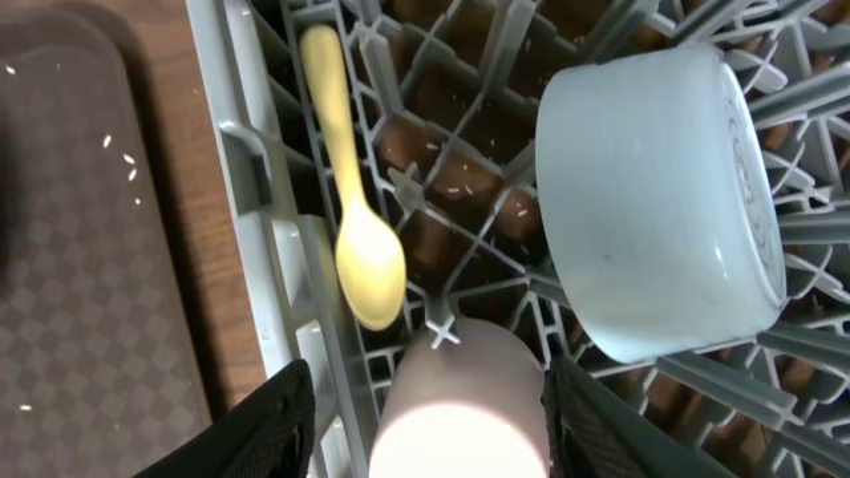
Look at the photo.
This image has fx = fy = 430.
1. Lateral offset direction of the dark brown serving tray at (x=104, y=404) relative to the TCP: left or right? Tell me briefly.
Hmm, left.
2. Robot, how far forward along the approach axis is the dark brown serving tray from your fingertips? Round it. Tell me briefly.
11 cm along the approach axis.
